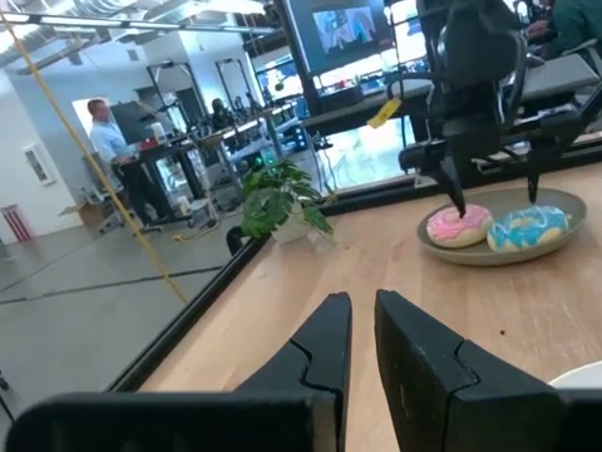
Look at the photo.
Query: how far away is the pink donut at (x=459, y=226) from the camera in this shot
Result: Depth: 482 mm.
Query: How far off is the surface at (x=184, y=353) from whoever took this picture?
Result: It's about 486 mm away.
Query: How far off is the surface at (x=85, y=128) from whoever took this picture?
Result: Estimated at 4674 mm.
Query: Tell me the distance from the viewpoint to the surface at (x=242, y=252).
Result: Looks like 706 mm.
